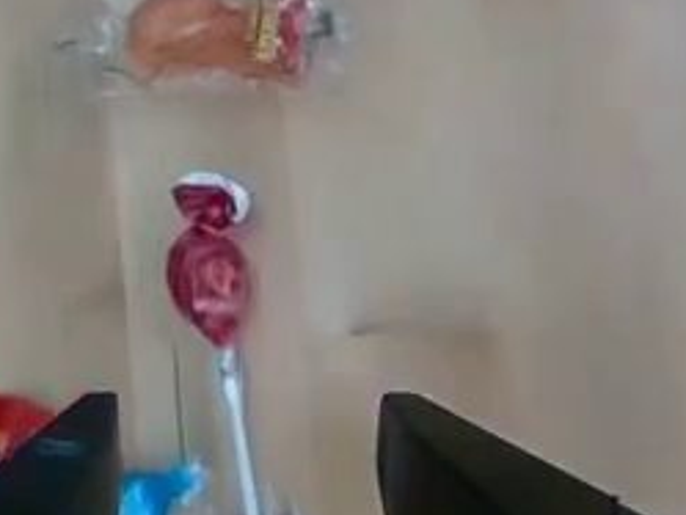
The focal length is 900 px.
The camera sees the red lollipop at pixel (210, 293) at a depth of twenty-two centimetres.
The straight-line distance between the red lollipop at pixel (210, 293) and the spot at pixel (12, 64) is nine centimetres.
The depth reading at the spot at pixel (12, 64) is twenty-four centimetres.
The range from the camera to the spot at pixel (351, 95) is twenty-three centimetres.
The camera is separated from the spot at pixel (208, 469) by twenty-two centimetres.
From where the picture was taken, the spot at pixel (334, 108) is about twenty-three centimetres away.
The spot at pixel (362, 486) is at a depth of twenty-one centimetres.
